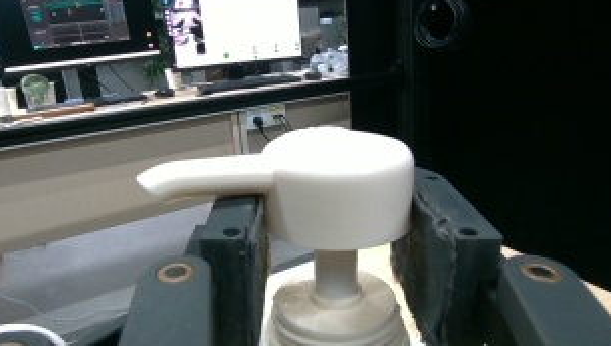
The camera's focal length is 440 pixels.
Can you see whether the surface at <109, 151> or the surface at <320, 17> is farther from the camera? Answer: surface at <320, 17>
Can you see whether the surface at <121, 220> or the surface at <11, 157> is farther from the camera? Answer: surface at <121, 220>
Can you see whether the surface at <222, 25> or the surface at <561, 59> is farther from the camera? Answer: surface at <222, 25>
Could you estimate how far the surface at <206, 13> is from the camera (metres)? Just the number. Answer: 1.79
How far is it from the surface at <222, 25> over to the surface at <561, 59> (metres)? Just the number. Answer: 1.28
